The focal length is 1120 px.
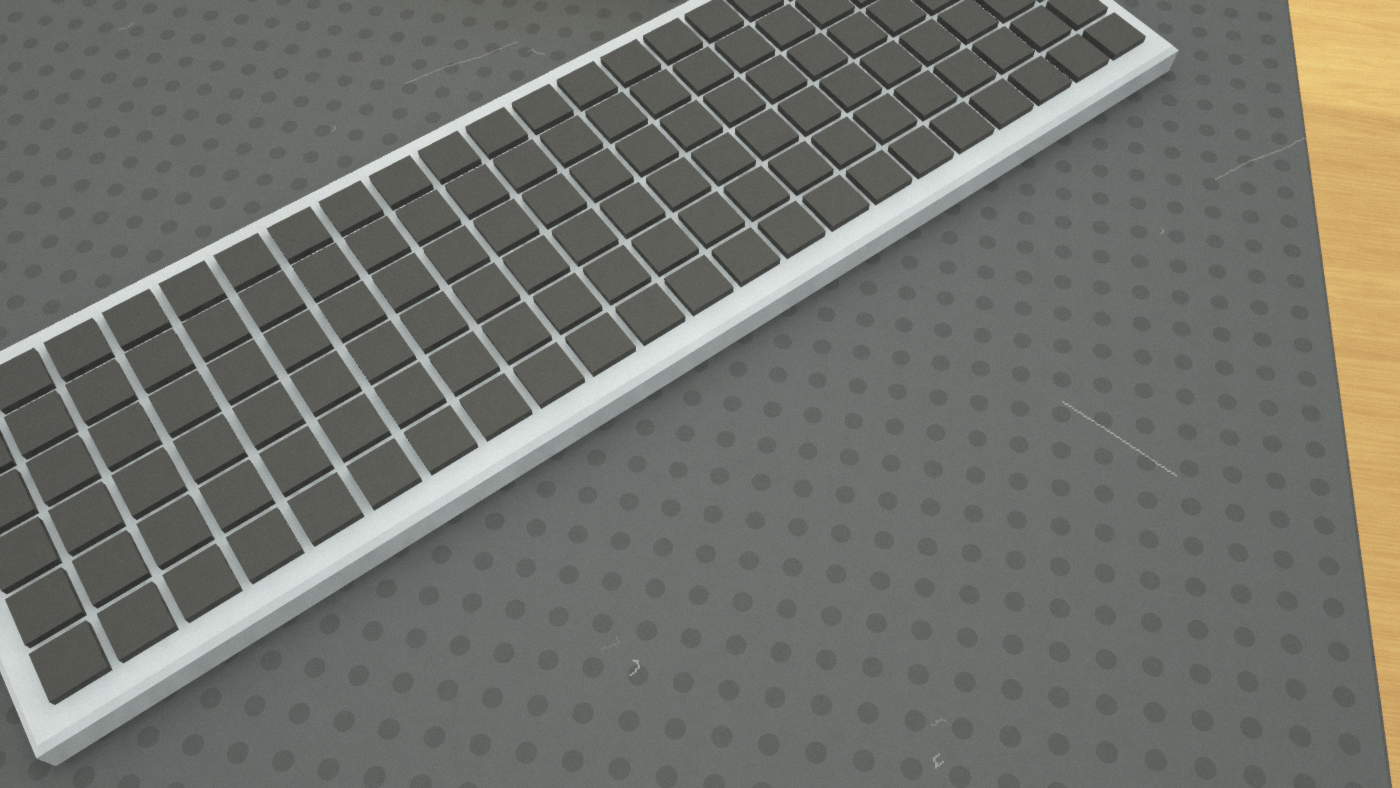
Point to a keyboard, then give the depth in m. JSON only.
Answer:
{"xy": [482, 313], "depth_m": 0.355}

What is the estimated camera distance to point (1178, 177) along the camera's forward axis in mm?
402

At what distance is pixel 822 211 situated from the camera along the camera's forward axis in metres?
0.374

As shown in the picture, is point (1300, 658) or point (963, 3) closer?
point (1300, 658)

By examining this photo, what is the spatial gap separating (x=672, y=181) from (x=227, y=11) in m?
0.208

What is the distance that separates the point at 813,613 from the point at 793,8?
231mm

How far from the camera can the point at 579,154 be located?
1.270 ft

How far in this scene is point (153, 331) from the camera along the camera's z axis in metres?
0.353

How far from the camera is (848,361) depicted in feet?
1.196

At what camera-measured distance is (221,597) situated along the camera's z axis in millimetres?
309

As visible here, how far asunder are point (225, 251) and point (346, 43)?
116 millimetres

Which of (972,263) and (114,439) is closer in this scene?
(114,439)

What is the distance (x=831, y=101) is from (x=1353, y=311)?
1.074 m

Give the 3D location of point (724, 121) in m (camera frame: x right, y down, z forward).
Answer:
(0.009, -0.097, 0.397)

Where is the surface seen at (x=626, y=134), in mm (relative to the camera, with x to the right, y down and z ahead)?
(-26, -91, 395)

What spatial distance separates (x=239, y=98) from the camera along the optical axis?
425 mm

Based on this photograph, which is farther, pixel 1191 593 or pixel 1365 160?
pixel 1365 160

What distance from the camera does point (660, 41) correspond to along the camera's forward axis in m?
0.414
